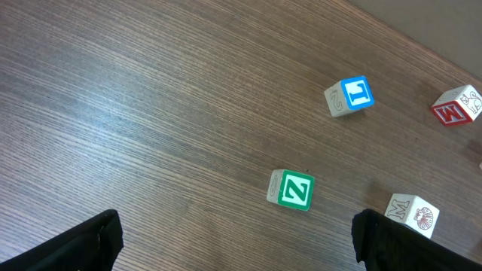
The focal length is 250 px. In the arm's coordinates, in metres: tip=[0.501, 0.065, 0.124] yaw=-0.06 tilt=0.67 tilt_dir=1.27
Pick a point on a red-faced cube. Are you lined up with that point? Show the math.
Red-faced cube: pixel (456, 108)
Going straight down, the gripper lands at: (214, 200)
Gap right in the picture ≈ 0.261 m
Gap up in the picture ≈ 0.097 m
Picture right, in the arm's axes = (cos(yaw), sin(yaw)) = (cos(-0.06), sin(-0.06)) = (0.998, -0.060)
Picture up, in the arm's axes = (-sin(yaw), cos(yaw)) = (0.060, 0.998)
Move = gap right × picture right + gap up × picture up = 0.261 × (0.998, -0.060) + 0.097 × (0.060, 0.998) = (0.266, 0.081) m
Goal = tip + move = (0.501, 0.065) + (0.266, 0.081) = (0.767, 0.146) m
Length of the move = √(0.266² + 0.081²) = 0.278 m
Lined up (within 0.02 m)? 0.278 ≥ 0.02, so no
